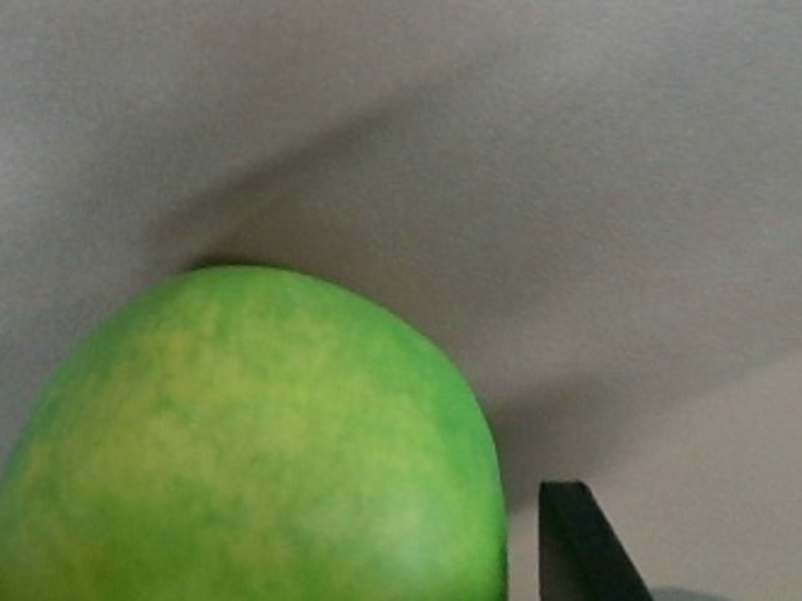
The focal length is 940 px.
the green apple located at <242, 534> separation from fingertips ... 6 cm.
